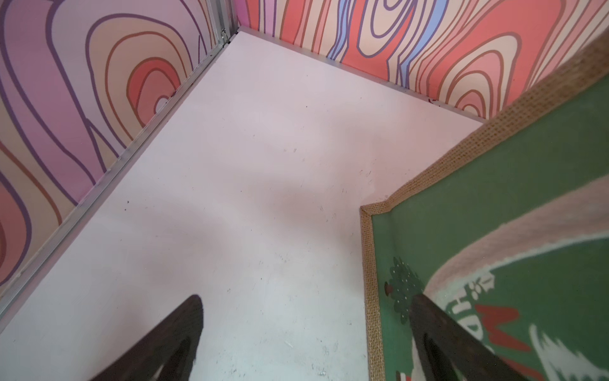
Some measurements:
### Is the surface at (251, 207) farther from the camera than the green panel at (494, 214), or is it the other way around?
The surface at (251, 207).

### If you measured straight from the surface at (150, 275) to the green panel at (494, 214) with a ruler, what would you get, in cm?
Approx. 28.0 cm.

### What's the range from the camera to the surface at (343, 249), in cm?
Approx. 24.5 cm.

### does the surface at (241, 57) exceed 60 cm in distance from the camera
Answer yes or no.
No.

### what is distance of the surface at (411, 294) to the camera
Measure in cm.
Approx. 19.8 cm.

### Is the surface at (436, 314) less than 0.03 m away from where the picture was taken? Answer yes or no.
No.

